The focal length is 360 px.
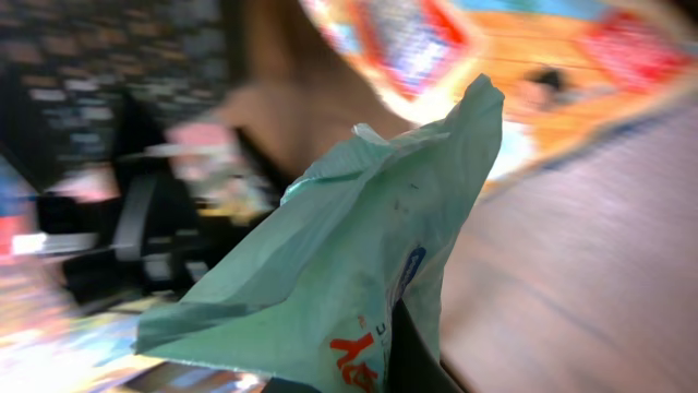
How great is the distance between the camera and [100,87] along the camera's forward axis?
1.098 feet

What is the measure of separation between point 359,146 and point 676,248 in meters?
0.175

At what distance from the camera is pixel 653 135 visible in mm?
155

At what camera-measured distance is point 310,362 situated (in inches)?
2.52

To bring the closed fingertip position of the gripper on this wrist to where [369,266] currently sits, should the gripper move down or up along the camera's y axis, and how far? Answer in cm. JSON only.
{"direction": "up", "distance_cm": 1.9}

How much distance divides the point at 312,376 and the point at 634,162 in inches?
7.19

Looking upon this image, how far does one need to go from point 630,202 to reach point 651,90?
7.9 cm

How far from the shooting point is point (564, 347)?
248 mm

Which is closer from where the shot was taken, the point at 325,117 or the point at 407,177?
the point at 407,177

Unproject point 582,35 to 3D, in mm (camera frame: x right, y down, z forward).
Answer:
(84, -57, 124)

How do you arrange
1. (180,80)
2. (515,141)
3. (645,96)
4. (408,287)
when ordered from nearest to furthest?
(408,287), (645,96), (515,141), (180,80)

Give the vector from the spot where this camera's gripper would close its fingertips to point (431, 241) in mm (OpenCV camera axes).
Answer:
(24, -22, 3)

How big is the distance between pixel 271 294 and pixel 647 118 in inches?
7.00

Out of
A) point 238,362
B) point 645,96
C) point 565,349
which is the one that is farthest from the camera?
point 565,349

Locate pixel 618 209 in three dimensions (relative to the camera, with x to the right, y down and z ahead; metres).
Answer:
(0.140, 0.007, 0.180)

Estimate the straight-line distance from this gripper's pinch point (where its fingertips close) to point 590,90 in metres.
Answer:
0.120

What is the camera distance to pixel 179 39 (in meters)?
0.356

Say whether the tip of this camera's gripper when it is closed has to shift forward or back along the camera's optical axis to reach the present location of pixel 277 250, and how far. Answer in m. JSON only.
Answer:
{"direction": "back", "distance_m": 0.021}

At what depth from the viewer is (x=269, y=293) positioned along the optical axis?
0.231ft

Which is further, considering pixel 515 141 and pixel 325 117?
pixel 325 117

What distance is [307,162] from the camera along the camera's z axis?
0.493m

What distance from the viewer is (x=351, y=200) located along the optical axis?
80mm

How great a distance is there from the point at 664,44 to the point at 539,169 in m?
0.101

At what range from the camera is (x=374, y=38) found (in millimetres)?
194

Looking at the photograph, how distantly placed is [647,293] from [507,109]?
0.132 metres

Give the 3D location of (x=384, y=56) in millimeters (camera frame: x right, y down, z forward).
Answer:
(21, -75, 191)

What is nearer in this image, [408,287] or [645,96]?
[408,287]
